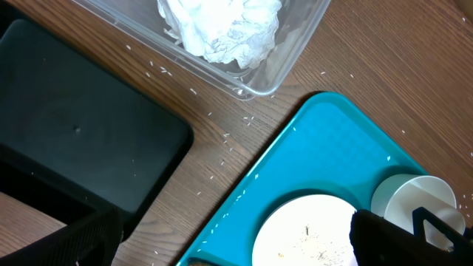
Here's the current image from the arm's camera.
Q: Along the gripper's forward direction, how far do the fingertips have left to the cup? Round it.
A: 0.20 m
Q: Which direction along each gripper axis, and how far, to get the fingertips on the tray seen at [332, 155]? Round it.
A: right 0.15 m, down 0.12 m, forward 0.25 m
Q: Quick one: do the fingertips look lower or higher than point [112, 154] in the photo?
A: lower
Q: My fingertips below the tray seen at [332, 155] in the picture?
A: yes
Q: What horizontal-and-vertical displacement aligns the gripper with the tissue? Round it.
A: left 0.02 m, up 0.06 m
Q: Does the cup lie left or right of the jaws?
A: right
